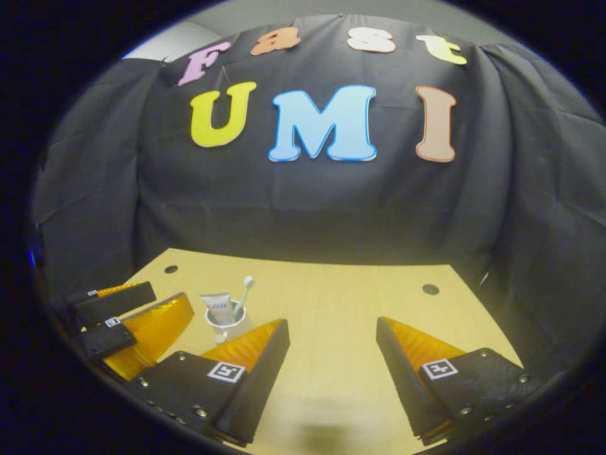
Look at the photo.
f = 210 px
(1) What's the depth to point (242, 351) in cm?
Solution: The camera is 10cm from point (242, 351).
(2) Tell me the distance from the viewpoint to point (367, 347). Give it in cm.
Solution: About 34cm.
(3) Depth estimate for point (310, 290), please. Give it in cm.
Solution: About 55cm from the camera.
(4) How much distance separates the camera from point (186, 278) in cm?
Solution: 57cm from the camera.
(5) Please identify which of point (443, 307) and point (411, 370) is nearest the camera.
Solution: Point (411, 370), by the look of it.
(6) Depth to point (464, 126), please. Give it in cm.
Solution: Roughly 46cm from the viewpoint.
